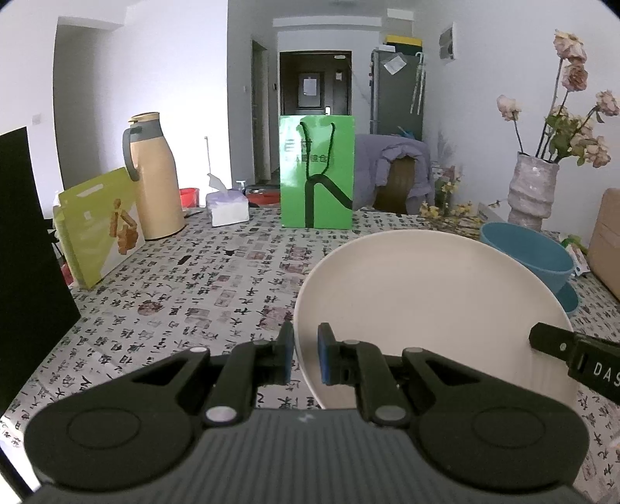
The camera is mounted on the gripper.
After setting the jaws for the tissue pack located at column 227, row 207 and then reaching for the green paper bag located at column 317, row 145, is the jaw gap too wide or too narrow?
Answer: too narrow
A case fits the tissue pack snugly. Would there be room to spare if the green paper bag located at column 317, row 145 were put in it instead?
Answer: no
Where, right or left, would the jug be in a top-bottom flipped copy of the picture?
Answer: left
